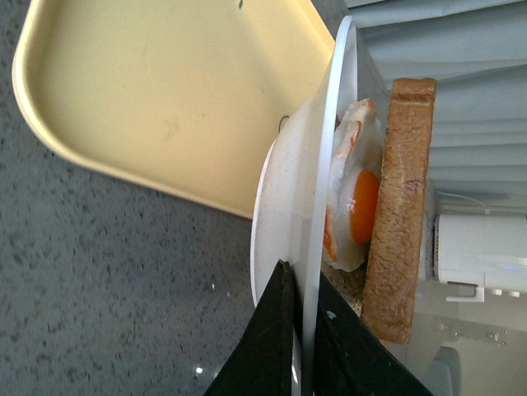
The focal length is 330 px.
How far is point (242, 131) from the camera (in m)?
0.236
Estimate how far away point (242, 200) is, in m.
0.231
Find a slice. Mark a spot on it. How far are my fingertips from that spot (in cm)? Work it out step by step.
Where the fingertips would meet: at (292, 271), depth ≈ 10.2 cm
Slice: at (392, 271), depth ≈ 11.1 cm
Forward = object depth − fingertip depth = 11.1 − 10.2 = 0.9 cm
Right of the fingertips ≈ 3.5 cm
Down from the fingertips ≈ 0.2 cm
Straight-line distance = √(forward² + right² + down²) = √(0.9² + 3.5² + 0.2²) = 3.6 cm
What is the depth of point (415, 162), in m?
0.118
